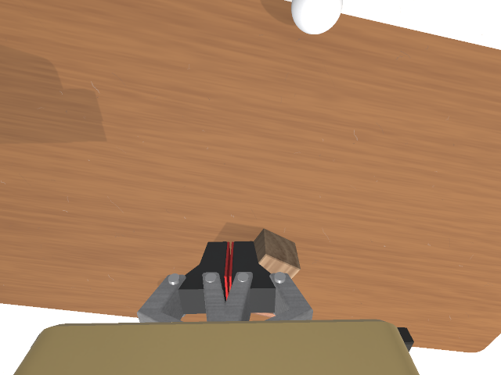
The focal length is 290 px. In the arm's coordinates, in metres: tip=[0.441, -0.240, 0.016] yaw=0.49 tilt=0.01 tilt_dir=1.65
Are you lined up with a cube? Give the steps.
Cube: pixel (276, 253)
Where the gripper would land: (237, 165)
Error right in the image: about 0.032 m
Error up in the image: about -0.070 m
Image right, in the arm's axes = (cos(yaw), sin(yaw)) = (cos(0.49), sin(0.49)) = (0.882, 0.471)
Image up, in the arm's axes = (-sin(yaw), cos(yaw)) = (-0.471, 0.882)
Move = error right * image right + error up * image up = 0.032 * (0.882, 0.471) + (-0.070) * (-0.471, 0.882) = (0.061, -0.047) m
New position = tip + move = (0.441, -0.240) + (0.061, -0.047) = (0.502, -0.287) m
Distance to move = sqrt(0.061^2 + (-0.047)^2) = 0.077 m
Lined up (within 0.02 m)? 0.077 >= 0.02, so no
